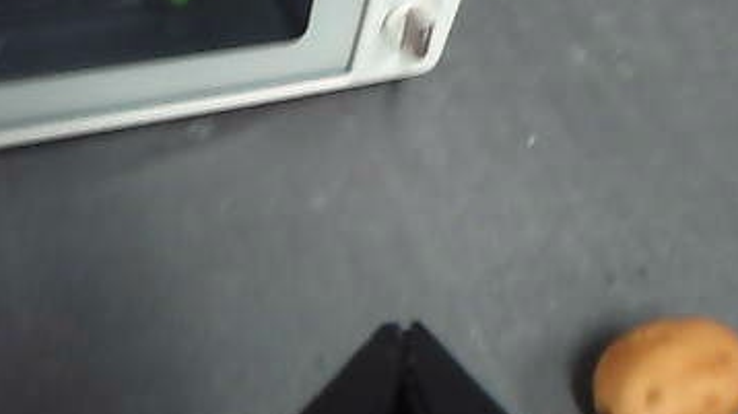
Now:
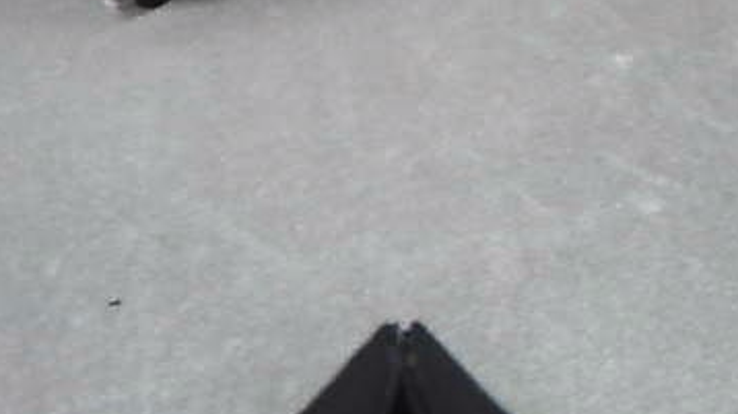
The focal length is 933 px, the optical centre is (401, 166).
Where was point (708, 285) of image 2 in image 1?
out of view
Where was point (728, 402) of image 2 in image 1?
out of view
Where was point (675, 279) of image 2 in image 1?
out of view
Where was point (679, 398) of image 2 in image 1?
out of view
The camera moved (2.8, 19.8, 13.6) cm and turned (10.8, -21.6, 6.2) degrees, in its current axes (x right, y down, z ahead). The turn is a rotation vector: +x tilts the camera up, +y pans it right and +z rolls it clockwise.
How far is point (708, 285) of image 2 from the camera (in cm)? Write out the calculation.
In image 1: out of view, so can't triangulate
Estimated depth ≈ 26.4 cm
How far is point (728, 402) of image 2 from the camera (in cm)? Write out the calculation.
In image 1: out of view, so can't triangulate
Estimated depth ≈ 23.4 cm
